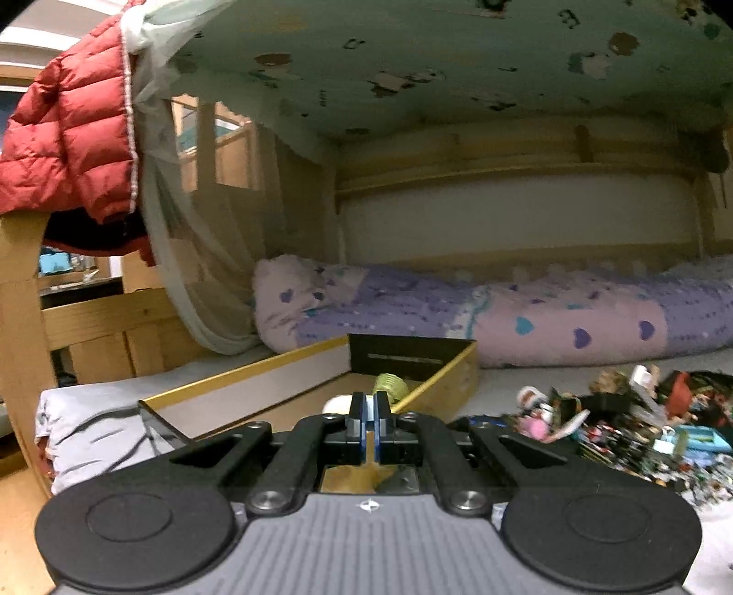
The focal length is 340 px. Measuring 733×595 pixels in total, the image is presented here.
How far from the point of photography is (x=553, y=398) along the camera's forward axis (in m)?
0.428

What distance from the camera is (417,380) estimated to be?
725 mm

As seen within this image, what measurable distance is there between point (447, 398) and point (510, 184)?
1.283m

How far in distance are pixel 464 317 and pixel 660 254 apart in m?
1.324

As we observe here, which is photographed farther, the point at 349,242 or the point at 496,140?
the point at 349,242

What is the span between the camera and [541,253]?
143.7 centimetres

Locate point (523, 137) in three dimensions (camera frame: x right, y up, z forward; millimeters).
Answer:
(715, 852, 1317)

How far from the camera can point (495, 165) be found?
1391 millimetres

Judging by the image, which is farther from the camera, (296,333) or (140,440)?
(296,333)

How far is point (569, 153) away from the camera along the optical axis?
126.5 centimetres

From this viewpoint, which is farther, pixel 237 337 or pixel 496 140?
pixel 496 140

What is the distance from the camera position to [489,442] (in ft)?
0.287

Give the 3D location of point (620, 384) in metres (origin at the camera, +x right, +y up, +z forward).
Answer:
(0.338, -0.089, 0.364)

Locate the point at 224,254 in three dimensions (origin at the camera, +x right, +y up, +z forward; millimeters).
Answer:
(-429, 191, 928)

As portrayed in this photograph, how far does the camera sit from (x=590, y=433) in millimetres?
335

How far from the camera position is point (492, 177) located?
4.666ft

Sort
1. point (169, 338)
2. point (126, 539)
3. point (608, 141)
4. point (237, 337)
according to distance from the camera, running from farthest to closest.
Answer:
1. point (608, 141)
2. point (237, 337)
3. point (169, 338)
4. point (126, 539)

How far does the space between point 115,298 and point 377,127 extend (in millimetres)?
1213

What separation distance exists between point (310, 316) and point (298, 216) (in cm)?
54.3

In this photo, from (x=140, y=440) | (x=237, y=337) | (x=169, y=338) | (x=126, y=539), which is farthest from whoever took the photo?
(x=237, y=337)

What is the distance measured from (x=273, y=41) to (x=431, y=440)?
0.968m

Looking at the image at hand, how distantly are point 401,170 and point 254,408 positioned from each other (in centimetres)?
133.4

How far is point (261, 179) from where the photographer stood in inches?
43.97
